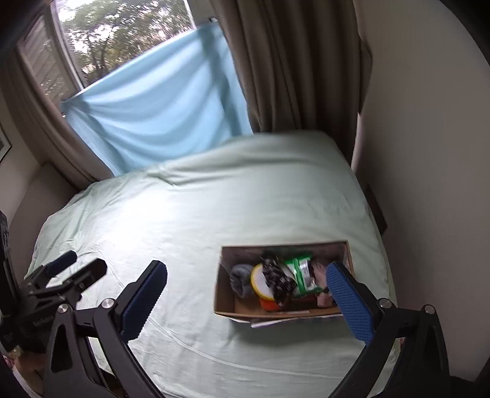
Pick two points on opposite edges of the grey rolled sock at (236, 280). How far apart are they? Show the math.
Actual span ≈ 4.7 cm
Opposite edges: (229, 281), (250, 280)
Span in pixels = √((250 − 229)² + (281 − 280)²) = 21 px
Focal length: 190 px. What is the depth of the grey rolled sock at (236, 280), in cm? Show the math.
Depth = focal length × actual span ÷ span in pixels = 190 × 4.7 ÷ 21 = 42.5 cm
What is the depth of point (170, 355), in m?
0.361
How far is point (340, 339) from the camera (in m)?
0.307
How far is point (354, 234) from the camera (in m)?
0.448
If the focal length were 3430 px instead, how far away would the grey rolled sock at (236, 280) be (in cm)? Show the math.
Depth = focal length × actual span ÷ span in pixels = 3430 × 4.7 ÷ 21 = 767.7 cm
